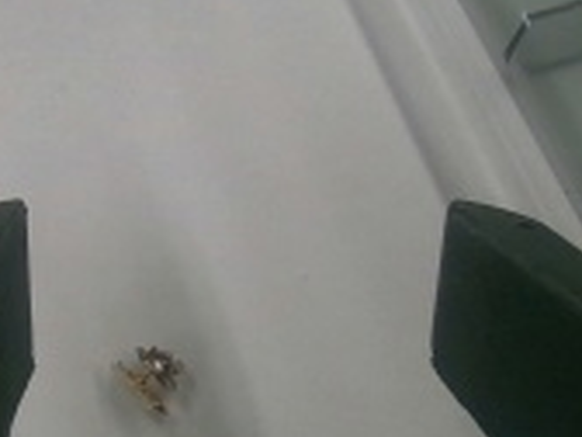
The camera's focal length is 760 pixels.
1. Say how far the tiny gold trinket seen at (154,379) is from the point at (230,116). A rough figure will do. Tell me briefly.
Looks like 65mm.
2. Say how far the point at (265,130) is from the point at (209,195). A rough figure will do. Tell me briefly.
Looks like 21mm.
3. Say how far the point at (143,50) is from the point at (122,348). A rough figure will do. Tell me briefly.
Looks like 75mm.
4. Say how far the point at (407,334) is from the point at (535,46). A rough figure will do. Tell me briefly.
Looks like 67mm.
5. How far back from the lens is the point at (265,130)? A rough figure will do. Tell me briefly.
179mm from the camera.
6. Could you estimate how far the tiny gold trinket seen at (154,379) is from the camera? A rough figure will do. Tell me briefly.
Maybe 153mm.
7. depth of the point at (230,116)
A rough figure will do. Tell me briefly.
Maybe 180mm.
